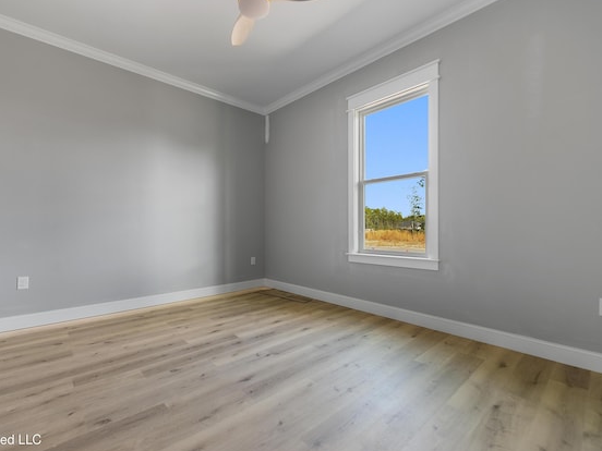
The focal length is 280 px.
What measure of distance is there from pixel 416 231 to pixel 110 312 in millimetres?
3203

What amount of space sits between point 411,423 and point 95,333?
98.0 inches

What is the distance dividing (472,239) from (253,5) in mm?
2291

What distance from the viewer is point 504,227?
2142 mm

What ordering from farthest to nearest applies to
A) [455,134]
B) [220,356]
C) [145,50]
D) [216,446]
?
1. [145,50]
2. [455,134]
3. [220,356]
4. [216,446]

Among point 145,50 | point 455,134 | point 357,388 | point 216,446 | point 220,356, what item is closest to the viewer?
point 216,446

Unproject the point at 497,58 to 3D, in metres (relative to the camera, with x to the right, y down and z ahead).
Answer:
(1.48, -1.26, 2.19)

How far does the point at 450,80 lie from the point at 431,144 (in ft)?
1.74

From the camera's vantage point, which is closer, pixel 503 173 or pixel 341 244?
pixel 503 173

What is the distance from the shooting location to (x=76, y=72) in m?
2.78

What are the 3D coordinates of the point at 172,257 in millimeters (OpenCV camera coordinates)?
(-1557, 393, 3407)

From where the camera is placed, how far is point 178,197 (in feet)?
11.4

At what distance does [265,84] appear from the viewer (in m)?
3.60

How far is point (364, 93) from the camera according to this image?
303 centimetres

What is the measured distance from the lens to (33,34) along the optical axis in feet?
8.33

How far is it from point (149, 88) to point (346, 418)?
12.1 ft

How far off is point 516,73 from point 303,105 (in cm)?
228

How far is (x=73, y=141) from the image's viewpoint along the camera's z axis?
2.75 meters

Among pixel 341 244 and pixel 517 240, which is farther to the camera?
pixel 341 244

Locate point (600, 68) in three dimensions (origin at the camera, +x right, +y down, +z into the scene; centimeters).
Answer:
(184, -97, 180)

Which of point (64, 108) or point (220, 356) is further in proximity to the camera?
point (64, 108)

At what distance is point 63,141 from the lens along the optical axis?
8.85ft

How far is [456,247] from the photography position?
239 cm
